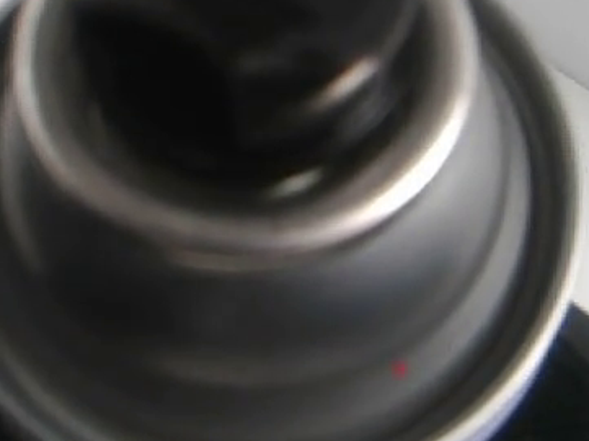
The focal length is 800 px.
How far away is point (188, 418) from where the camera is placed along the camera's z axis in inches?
3.26

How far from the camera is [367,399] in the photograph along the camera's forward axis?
0.084 m

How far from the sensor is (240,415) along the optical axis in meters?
0.083

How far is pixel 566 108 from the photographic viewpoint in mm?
522

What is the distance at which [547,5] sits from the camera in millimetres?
519

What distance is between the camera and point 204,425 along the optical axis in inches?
3.26
